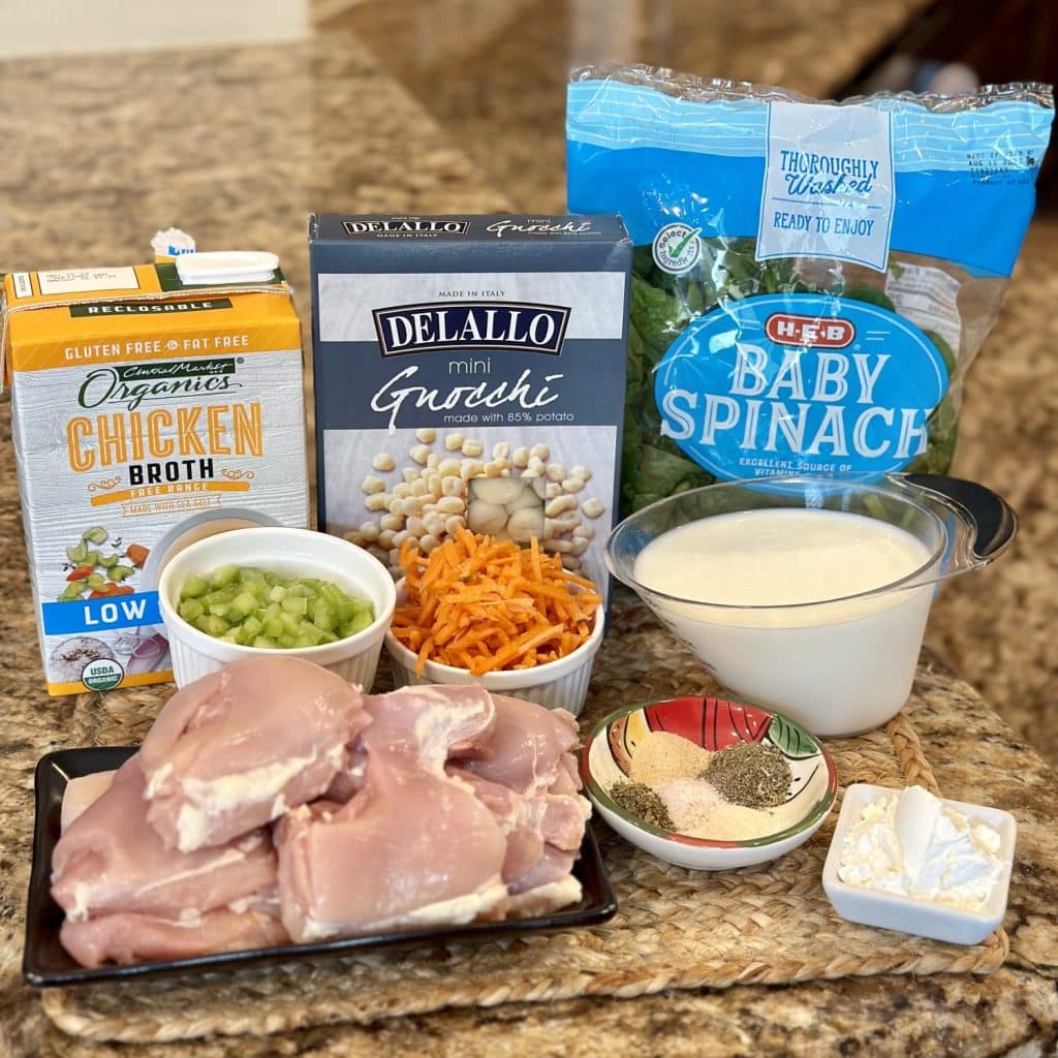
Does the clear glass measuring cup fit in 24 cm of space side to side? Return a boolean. true
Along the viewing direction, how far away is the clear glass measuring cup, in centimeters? 78.7 cm
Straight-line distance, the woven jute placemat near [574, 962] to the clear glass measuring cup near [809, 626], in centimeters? 15.7 cm
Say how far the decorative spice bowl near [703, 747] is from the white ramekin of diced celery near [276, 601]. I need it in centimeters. 16.4 cm
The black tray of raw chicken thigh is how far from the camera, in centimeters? 67.0 cm
